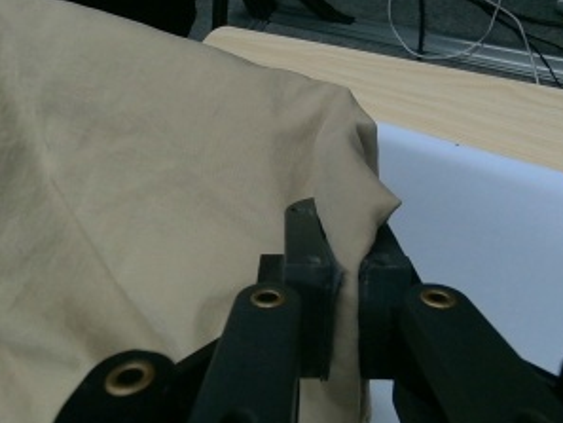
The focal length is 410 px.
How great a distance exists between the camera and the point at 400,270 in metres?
0.08

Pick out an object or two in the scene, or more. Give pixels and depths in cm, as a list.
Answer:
- fabric (129,217): 19.4 cm

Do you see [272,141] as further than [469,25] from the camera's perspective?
No

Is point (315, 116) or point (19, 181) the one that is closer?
point (315, 116)

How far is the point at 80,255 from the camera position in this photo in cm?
20.0

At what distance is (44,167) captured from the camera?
0.21 m

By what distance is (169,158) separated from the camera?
0.616 ft

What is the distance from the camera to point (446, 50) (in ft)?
3.95

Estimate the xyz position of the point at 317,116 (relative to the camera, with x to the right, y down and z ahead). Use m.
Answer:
(0.013, -0.033, 0.143)

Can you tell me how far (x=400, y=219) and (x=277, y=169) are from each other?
214 millimetres

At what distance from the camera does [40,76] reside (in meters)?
0.21

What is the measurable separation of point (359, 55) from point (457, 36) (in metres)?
0.93

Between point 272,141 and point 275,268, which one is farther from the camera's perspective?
point 272,141

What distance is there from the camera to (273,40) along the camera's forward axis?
54.1 centimetres

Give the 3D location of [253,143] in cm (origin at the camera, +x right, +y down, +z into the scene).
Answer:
(-1.1, -2.8, 16.8)

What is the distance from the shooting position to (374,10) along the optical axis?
1383 millimetres

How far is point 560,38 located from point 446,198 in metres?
1.07

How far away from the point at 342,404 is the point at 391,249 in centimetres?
3.3
